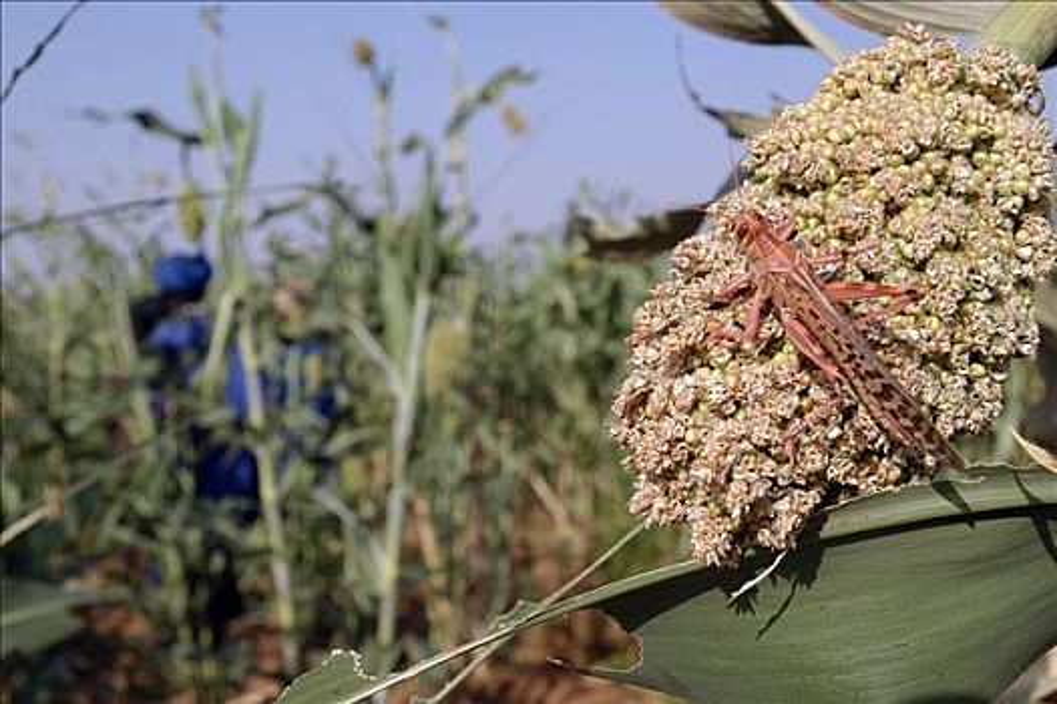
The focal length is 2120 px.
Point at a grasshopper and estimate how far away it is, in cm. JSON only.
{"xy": [828, 330], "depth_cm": 40.8}
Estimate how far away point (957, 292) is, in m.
0.418
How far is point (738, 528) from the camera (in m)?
0.410
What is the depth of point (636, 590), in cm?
42.5
